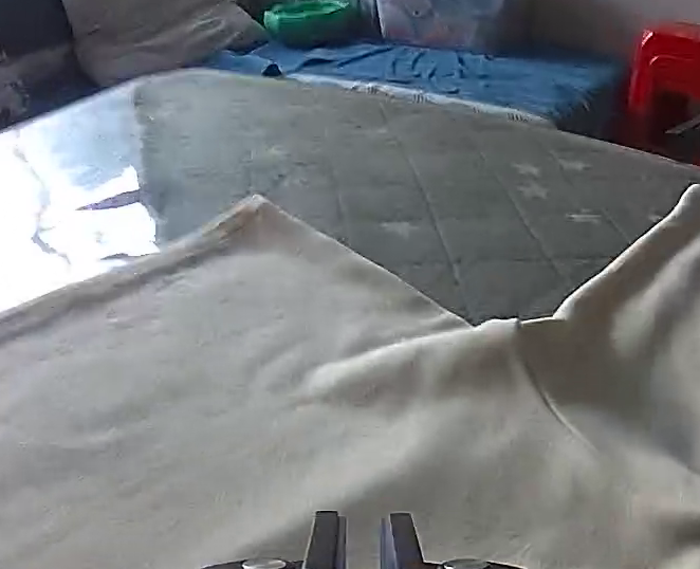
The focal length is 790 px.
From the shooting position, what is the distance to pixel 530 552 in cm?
22.0

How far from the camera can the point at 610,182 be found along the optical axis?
0.49 meters

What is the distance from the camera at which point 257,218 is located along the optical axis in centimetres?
43.9

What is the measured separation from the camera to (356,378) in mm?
303

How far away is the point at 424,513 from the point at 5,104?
2.01 m

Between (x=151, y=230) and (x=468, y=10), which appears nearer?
(x=151, y=230)

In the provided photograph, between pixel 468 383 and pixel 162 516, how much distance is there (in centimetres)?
12.1

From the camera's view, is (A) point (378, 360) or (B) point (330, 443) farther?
(A) point (378, 360)

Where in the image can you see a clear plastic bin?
(448, 3)

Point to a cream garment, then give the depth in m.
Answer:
[185,442], 0.277 m

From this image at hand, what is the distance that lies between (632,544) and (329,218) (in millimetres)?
278

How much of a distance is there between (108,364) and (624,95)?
1814mm

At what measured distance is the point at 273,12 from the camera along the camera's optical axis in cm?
231.6

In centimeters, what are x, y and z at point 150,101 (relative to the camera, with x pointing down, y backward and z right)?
(-17.3, -70.5, -18.6)

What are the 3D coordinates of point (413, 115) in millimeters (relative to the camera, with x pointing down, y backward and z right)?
(-135, -618, 51)

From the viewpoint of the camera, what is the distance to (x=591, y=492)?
23.7 cm

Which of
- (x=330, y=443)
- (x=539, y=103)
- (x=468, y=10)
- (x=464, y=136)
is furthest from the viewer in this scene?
(x=468, y=10)

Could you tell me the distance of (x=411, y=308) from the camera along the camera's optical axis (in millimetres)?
342

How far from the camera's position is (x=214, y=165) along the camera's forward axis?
539 millimetres

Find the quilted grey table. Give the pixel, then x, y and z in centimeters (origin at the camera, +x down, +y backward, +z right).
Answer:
(460, 167), at (-7.8, -51.6, 7.3)
